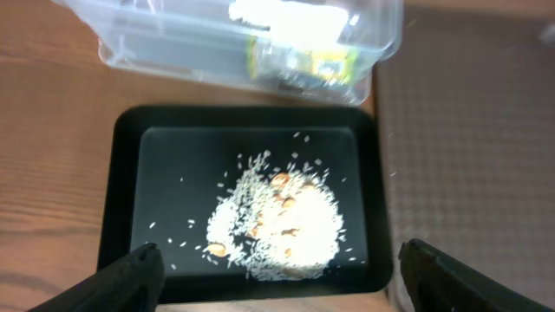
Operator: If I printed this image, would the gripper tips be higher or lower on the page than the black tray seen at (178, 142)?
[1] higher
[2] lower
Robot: 2
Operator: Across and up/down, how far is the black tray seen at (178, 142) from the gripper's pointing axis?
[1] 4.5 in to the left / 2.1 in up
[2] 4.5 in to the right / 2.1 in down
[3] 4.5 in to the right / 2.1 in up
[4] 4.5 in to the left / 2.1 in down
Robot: 4
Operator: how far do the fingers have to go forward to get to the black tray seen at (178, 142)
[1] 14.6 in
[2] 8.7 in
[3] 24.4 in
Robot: 2
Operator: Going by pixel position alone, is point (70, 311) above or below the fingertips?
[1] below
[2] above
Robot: 1
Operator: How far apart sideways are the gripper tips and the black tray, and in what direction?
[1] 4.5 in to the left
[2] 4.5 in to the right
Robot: 1
